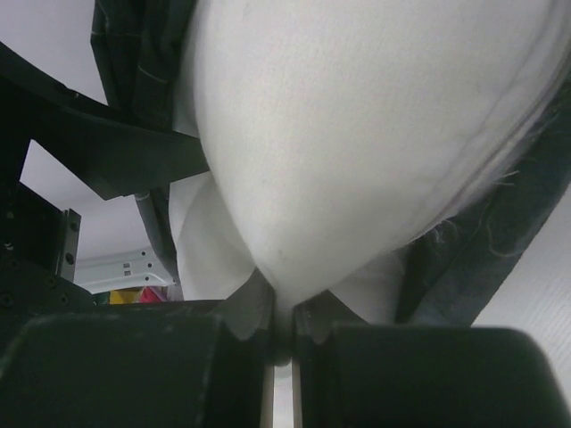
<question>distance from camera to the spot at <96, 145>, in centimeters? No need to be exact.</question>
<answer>17 centimeters</answer>
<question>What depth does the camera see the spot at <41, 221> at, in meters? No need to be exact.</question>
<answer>0.16 meters</answer>
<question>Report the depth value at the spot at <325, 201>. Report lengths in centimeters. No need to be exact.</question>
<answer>11 centimeters</answer>
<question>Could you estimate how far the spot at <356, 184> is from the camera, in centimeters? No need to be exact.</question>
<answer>11 centimeters</answer>
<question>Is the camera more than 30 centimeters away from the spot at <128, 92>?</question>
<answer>no</answer>
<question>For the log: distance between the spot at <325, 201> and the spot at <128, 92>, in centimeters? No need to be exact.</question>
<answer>12 centimeters</answer>
